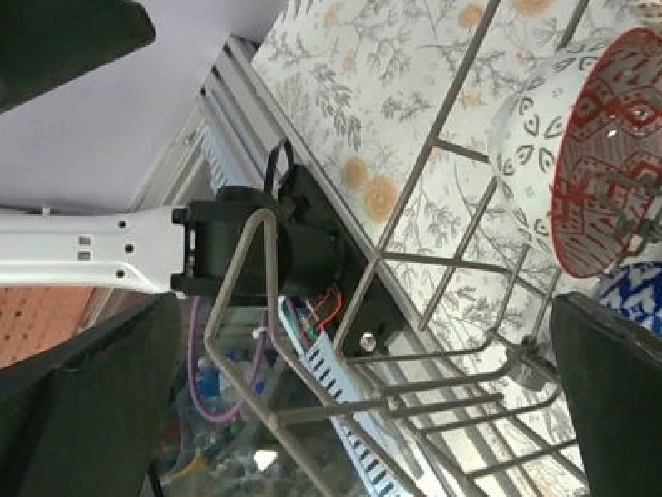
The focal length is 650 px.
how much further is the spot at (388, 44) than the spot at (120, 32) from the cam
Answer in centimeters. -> 34.8 centimetres
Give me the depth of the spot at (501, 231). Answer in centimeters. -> 45.7 centimetres
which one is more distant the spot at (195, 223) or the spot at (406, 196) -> The spot at (195, 223)
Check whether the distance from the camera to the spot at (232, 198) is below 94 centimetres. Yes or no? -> Yes
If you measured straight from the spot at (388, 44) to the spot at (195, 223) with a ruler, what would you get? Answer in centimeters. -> 23.2 centimetres
